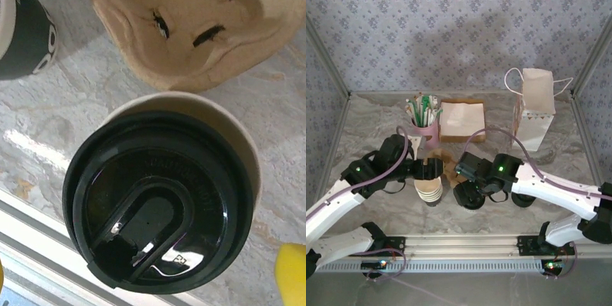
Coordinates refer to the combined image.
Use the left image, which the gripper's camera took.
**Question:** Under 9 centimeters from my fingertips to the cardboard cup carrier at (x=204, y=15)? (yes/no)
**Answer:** No.

